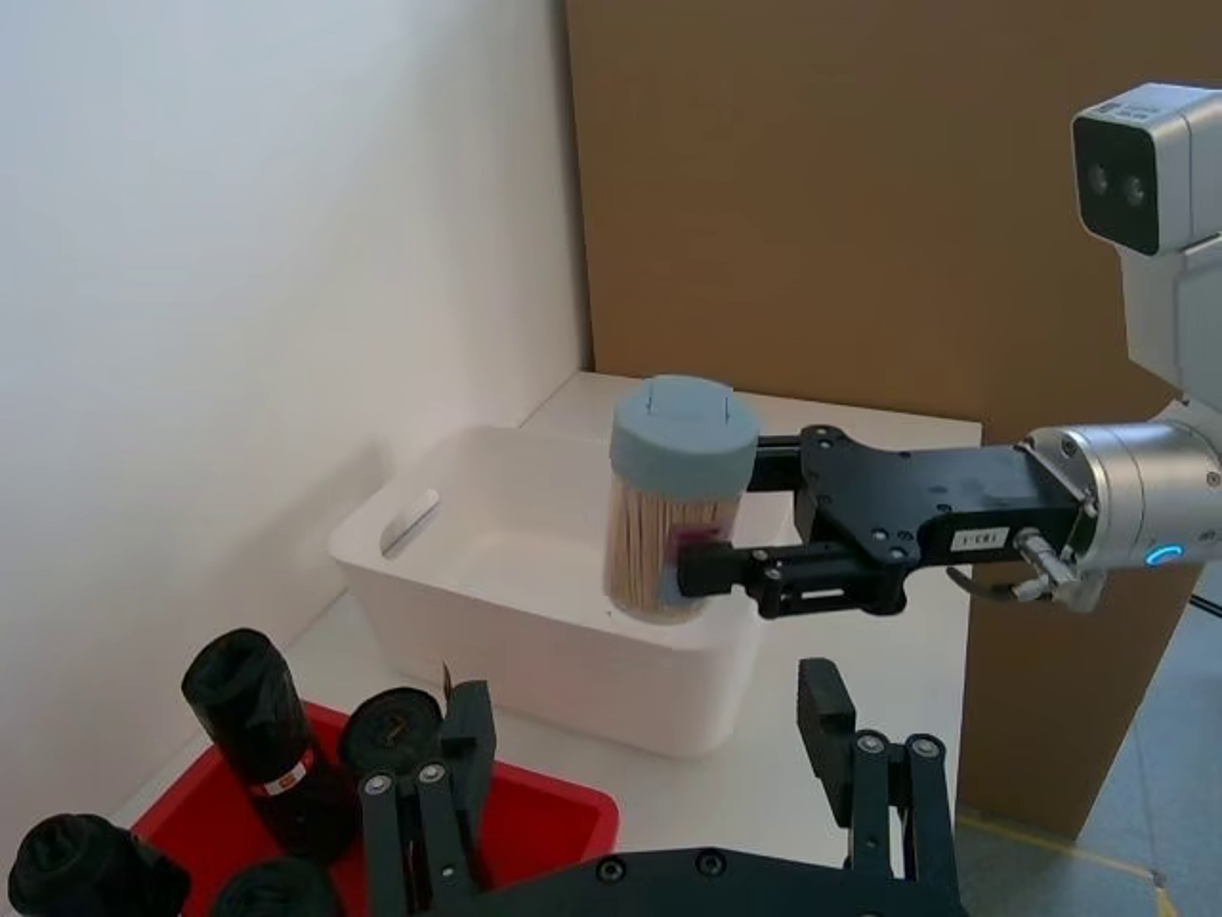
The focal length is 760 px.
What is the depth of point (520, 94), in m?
0.779
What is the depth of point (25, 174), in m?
0.385
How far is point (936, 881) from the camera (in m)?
0.139
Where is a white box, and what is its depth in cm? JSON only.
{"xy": [537, 616], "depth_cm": 44.5}
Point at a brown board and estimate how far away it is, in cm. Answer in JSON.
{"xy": [829, 211], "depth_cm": 77.0}
